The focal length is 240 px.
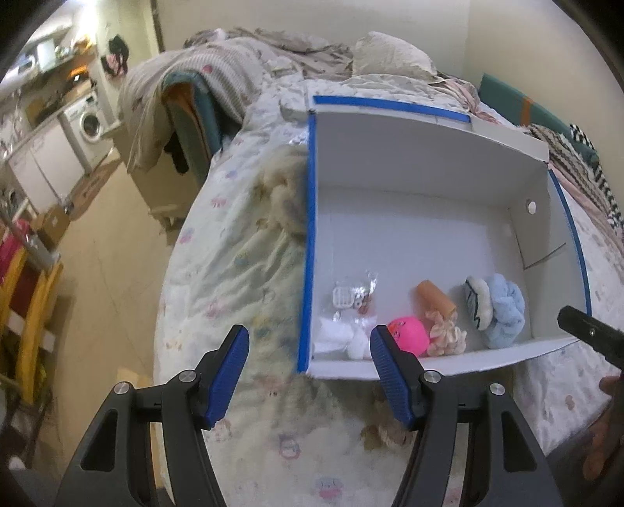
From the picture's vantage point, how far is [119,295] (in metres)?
0.816

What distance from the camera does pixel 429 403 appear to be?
62 mm

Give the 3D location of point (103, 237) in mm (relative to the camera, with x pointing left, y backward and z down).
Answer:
(1211, -1024, -166)

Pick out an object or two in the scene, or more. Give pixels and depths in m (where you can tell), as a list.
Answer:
- washing machine [92,123]
- clear packet [353,295]
- white cardboard box [410,148]: 0.228 m

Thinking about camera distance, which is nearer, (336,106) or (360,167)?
(360,167)

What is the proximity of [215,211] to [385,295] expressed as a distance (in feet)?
0.852

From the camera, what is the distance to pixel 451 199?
29.9 cm

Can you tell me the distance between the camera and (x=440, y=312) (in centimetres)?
22.5

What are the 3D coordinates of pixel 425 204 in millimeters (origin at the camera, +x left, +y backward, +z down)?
(-159, -297, -84)

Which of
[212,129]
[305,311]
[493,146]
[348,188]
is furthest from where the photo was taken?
[212,129]

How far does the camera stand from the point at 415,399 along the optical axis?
65 mm

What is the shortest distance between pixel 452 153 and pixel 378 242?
145mm

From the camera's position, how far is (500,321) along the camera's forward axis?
7.88 inches

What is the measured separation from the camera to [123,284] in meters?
0.845

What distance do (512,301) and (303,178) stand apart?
0.294 meters

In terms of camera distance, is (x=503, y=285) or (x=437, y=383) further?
(x=503, y=285)

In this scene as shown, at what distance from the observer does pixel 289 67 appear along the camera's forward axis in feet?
2.547

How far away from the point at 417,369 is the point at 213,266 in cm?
26.8
